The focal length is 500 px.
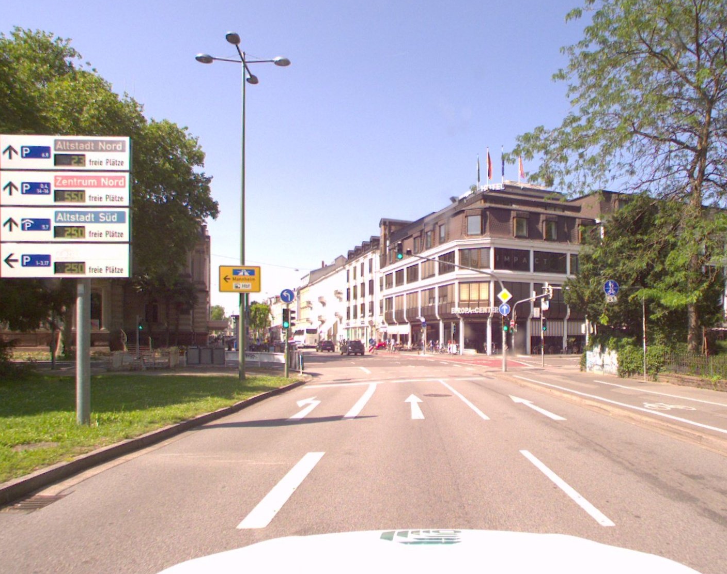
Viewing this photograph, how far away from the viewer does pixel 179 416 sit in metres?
9.86

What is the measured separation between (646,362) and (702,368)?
8.38 feet

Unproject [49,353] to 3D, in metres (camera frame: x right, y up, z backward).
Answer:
(-24.49, -5.43, -42.23)

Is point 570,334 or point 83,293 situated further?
point 570,334

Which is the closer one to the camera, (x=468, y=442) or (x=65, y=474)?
(x=65, y=474)

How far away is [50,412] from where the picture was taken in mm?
10169

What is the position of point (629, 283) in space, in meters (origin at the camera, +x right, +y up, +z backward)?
(10.10, 0.15, -18.04)

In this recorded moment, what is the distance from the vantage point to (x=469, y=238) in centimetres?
4954

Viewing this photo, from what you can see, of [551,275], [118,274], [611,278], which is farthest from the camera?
[551,275]

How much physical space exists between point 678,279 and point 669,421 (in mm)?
12918

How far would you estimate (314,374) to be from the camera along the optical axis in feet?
85.2

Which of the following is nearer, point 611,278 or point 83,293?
point 83,293

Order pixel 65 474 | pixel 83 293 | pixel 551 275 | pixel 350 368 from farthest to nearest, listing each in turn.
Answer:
pixel 551 275 > pixel 350 368 > pixel 83 293 > pixel 65 474

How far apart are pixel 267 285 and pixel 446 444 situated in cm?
1338

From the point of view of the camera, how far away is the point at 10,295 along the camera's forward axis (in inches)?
568

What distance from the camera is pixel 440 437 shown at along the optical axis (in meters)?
7.77

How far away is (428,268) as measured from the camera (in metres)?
57.3

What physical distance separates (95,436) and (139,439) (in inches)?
25.0

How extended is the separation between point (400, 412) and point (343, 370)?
57.9ft

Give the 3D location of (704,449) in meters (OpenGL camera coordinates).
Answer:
(5.04, -2.35, -6.71)

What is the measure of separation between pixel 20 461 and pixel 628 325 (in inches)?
865

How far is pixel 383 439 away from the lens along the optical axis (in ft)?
25.4

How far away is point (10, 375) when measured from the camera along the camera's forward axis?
17.7m
